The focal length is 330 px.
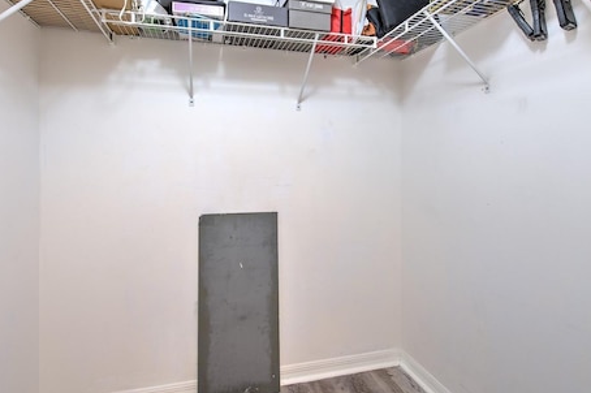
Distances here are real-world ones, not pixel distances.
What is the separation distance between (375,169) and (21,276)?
192 centimetres

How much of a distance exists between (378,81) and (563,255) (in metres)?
1.31

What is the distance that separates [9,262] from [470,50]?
7.48ft

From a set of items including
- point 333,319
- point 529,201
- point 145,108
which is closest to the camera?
point 529,201

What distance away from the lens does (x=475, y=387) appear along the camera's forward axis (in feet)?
5.42

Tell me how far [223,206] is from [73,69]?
1.02 m

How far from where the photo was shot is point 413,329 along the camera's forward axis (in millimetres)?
2098

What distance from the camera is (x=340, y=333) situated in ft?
6.92

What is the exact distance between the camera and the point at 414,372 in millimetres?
2088

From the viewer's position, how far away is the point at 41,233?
162 cm

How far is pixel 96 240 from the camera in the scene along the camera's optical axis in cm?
169

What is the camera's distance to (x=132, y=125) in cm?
167

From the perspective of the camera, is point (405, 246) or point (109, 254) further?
point (405, 246)

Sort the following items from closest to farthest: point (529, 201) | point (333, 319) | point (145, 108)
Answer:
point (529, 201)
point (145, 108)
point (333, 319)

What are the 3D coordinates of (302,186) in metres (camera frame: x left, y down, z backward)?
(-0.04, -0.07, -1.96)

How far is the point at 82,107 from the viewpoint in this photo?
1.60m

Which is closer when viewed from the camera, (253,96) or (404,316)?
(253,96)

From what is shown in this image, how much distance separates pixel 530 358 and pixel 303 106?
156cm

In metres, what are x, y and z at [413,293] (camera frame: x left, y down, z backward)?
(-0.72, 0.58, -2.08)

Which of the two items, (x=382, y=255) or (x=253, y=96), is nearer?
(x=253, y=96)

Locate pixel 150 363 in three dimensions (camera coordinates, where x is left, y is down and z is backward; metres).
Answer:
(0.78, 0.89, -1.82)

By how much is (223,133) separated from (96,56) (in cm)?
73

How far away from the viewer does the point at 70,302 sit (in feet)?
5.55
